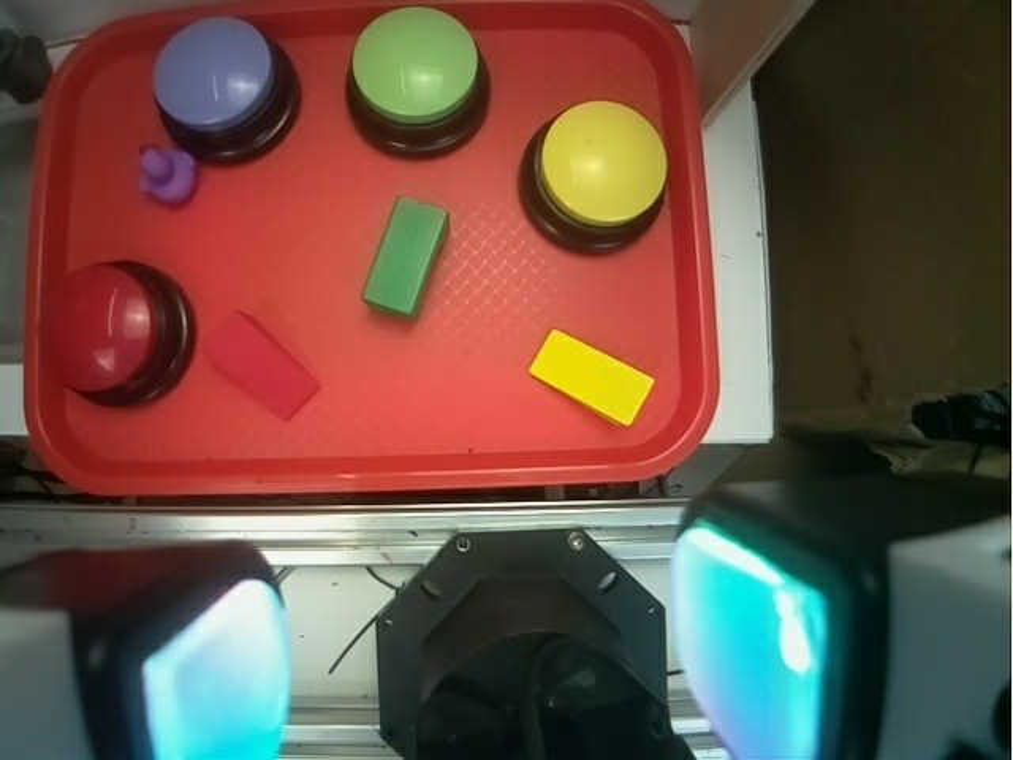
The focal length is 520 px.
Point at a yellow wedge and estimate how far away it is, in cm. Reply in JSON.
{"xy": [592, 376], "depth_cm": 29.6}
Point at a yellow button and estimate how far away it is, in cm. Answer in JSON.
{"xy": [595, 165], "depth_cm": 28.2}
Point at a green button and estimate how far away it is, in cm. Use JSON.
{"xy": [415, 70], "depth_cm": 28.2}
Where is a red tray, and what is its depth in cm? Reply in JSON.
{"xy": [474, 429], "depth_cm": 30.6}
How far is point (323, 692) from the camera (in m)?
0.292
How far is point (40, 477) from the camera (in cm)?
29.7
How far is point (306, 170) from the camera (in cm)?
31.0
